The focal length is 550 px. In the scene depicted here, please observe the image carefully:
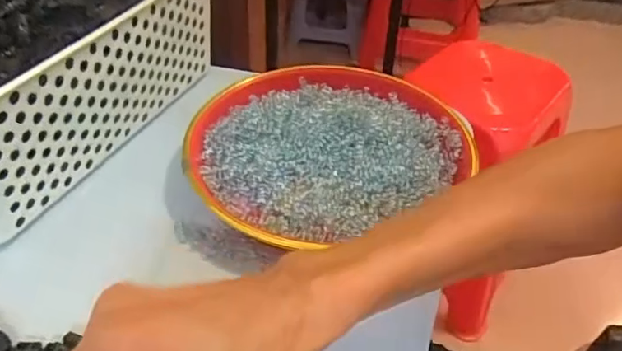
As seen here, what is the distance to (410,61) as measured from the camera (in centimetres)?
200.9

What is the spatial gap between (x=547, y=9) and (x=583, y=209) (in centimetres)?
240.2

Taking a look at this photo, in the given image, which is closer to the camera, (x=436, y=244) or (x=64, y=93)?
(x=436, y=244)

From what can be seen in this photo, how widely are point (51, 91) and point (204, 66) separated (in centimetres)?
18.9

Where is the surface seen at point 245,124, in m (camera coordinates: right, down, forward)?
(-0.051, -0.040, 0.430)

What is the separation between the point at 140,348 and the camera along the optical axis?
0.208 meters

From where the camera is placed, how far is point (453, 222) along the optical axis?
26.3cm

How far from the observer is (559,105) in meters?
1.058

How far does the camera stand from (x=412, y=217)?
0.279m

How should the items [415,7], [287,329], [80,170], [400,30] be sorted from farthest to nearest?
[415,7] → [400,30] → [80,170] → [287,329]

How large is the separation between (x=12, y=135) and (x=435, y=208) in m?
0.254

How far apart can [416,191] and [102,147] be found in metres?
0.240

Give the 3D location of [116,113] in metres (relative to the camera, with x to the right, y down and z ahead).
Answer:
(-0.148, -0.047, 0.420)

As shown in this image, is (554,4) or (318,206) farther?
(554,4)

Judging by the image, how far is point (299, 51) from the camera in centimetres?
215.3

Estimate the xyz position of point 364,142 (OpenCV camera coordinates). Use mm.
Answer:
(42, -25, 426)

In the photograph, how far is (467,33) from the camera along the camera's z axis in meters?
1.844

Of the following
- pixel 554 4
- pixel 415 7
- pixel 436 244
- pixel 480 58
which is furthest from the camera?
pixel 554 4

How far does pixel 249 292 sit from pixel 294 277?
0.022 m

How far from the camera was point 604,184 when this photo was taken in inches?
11.08

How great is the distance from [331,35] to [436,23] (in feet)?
1.537

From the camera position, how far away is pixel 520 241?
0.883 ft

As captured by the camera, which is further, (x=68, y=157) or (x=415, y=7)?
(x=415, y=7)
